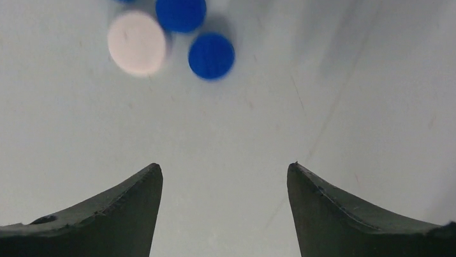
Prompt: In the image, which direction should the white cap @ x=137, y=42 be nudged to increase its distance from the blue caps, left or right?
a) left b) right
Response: a

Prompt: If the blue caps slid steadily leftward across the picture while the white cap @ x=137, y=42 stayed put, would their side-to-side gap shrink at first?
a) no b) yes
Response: b

